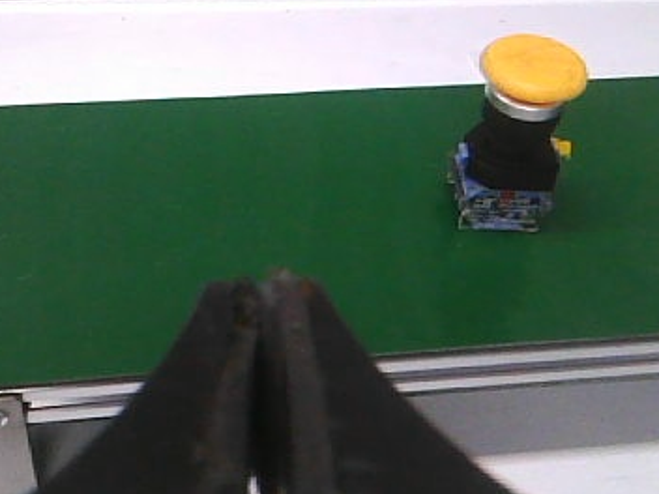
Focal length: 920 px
How wide is the yellow button where the fingers would close on it? In centimeters, please. Digits only.
Answer:
3.5
